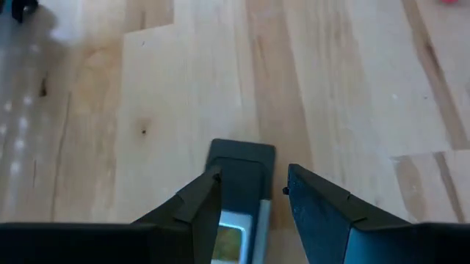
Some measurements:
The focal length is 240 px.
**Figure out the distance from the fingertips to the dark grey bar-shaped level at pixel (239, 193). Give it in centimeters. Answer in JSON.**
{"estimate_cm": 2.7}

